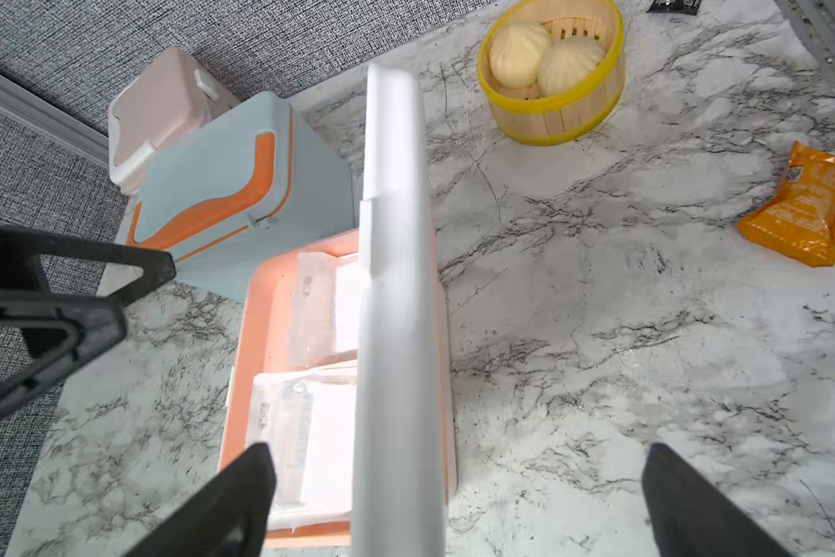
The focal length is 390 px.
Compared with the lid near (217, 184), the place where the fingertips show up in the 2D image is lower.
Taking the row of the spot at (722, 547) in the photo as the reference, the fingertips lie above it.
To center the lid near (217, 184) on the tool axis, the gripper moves 267 mm to the left and 47 mm down.
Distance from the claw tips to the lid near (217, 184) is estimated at 440 mm.
